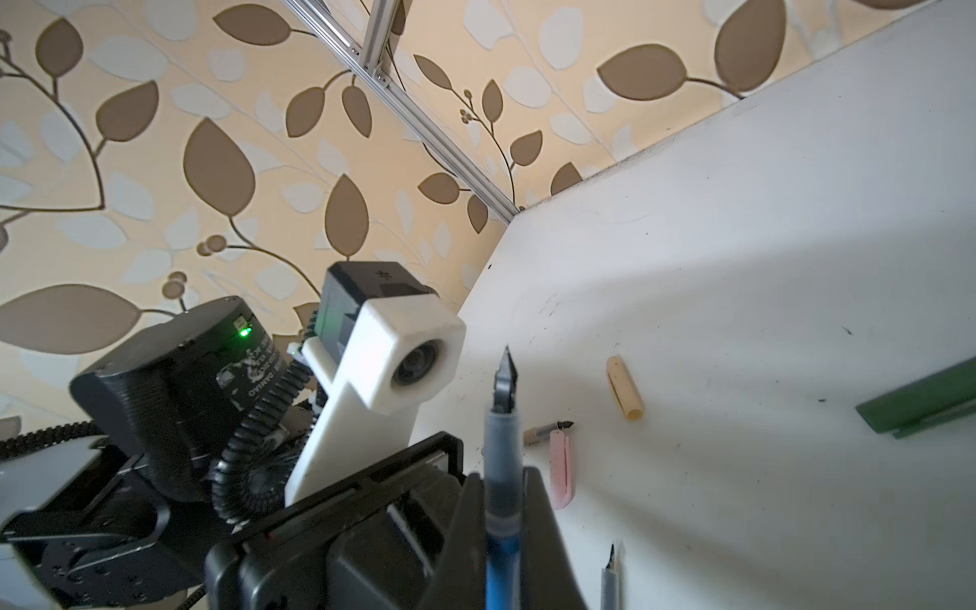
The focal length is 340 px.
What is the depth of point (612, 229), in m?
0.447
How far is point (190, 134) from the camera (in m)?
0.571
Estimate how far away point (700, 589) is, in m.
0.179
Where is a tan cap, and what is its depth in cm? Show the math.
Location: (624, 387)
Edges: (610, 357), (638, 419)
Size in pixels = √((638 − 610)² + (419 − 357)²) = 68 px
Physical size ≈ 5.5 cm
Depth = focal length × physical size / size in pixels = 340 × 5.5 / 68 = 27.5 cm
